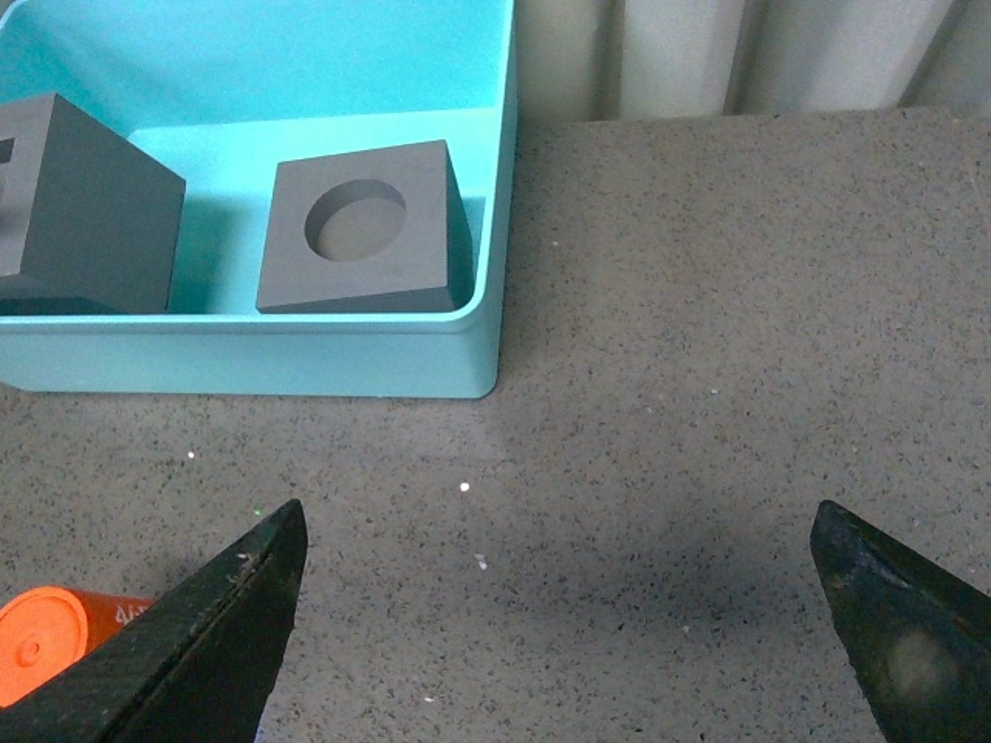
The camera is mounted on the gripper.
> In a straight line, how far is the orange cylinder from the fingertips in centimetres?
23 centimeters
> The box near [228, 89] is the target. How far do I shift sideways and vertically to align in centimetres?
20 centimeters to the left, 3 centimeters up
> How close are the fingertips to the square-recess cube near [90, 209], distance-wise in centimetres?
32 centimeters
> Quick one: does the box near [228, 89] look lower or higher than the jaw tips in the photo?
higher
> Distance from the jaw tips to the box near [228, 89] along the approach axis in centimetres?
40 centimeters
